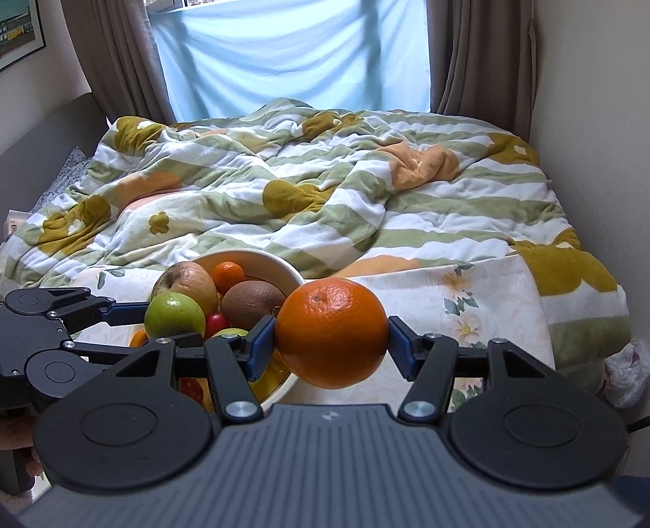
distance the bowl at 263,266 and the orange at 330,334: Going straight from the bowl at 263,266 to the orange at 330,334 covers 20.9 centimeters.
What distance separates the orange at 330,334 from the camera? Measured from the camera, the orange at 330,334 is 11.3 centimeters away.
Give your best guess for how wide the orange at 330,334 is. The real width of the orange at 330,334 is roughly 4.8 centimeters.
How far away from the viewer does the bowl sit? The picture puts the bowl at a depth of 31.0 centimeters.
